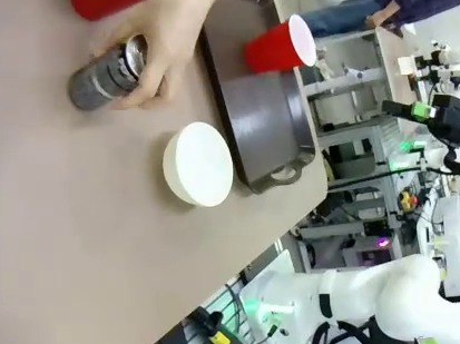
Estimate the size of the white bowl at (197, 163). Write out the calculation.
Physical size ≈ 11.9 cm
Opposite edges: (172, 138), (228, 193)
Size in pixels = sqrt((228 - 172)^2 + (193 - 138)^2) = 78 px
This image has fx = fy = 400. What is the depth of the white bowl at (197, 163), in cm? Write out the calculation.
Depth = focal length * physical size / size in pixels = 400 * 11.9 / 78 = 61.0 cm
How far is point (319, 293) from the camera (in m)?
0.93
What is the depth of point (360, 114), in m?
3.12
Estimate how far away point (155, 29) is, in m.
0.36
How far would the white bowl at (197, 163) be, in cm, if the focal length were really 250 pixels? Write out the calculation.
Depth = focal length * physical size / size in pixels = 250 * 11.9 / 78 = 38.1 cm
